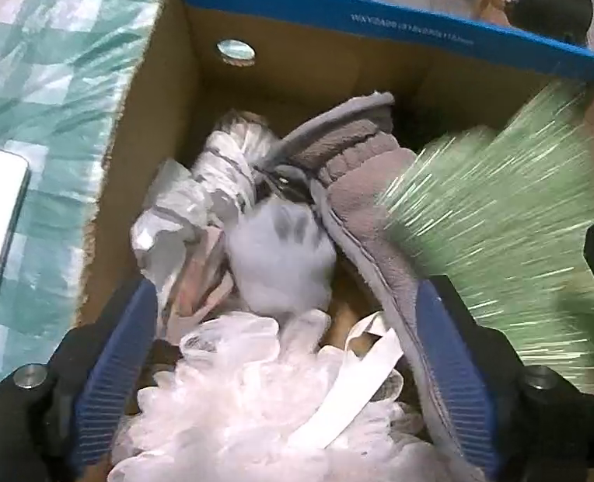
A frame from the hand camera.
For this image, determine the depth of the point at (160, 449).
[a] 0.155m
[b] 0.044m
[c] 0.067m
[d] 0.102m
[a]

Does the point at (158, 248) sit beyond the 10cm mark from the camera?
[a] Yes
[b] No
[a]

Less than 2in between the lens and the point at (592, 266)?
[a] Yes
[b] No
[b]

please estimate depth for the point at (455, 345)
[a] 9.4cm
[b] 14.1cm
[a]

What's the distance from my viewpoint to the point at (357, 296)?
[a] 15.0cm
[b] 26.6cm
[b]

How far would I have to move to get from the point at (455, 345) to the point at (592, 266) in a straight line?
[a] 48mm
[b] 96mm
[a]

